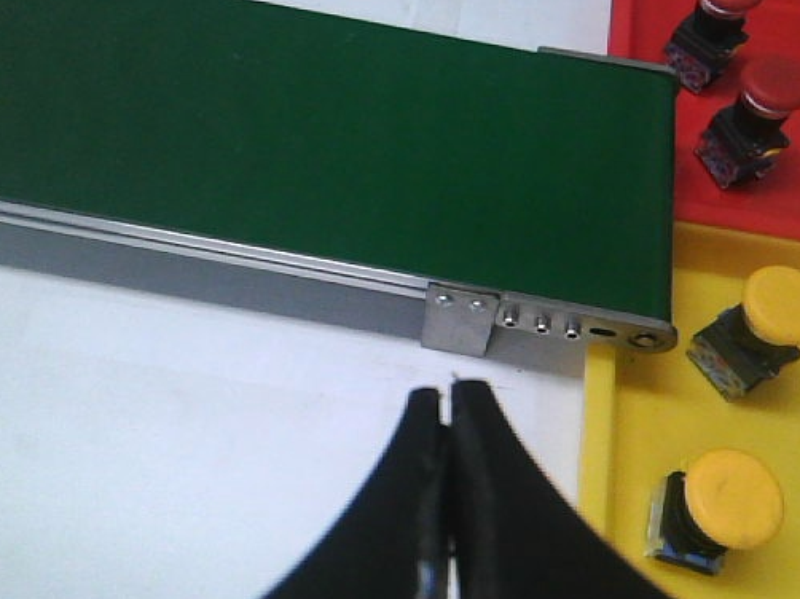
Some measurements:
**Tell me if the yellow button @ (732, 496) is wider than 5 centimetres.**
No.

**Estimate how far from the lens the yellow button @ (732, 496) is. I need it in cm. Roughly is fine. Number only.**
30

